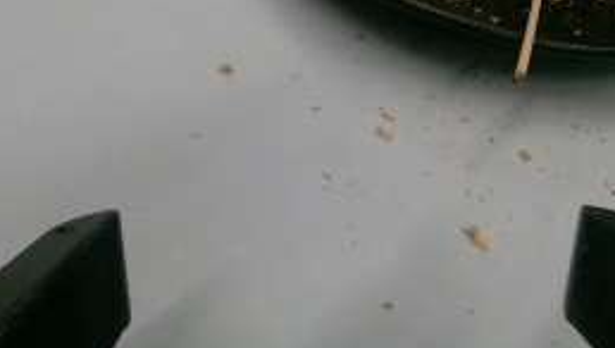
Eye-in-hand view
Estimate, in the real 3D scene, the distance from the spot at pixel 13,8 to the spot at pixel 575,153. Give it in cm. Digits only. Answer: 19.1
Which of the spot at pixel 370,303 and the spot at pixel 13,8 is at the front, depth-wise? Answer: spot at pixel 370,303
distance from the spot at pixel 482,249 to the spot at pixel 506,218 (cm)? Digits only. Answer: 1.3
